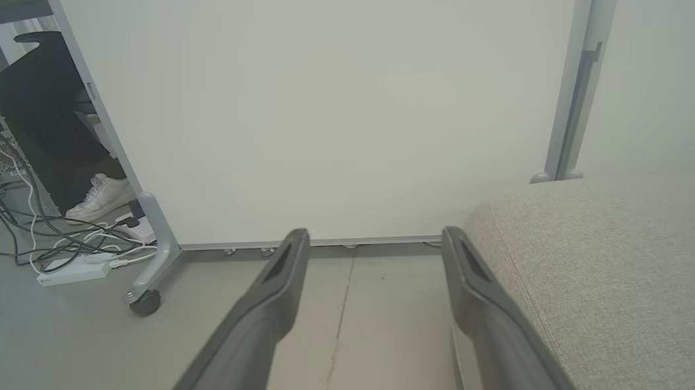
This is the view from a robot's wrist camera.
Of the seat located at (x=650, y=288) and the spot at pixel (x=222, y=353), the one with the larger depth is the seat located at (x=650, y=288).
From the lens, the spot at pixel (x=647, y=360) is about 8.0 inches away.
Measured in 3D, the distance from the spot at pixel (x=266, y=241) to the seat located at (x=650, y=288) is 31.7 inches.
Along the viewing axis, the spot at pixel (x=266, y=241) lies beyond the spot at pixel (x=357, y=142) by 6.2 inches.
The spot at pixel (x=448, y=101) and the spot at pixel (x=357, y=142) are 8.4 inches apart.
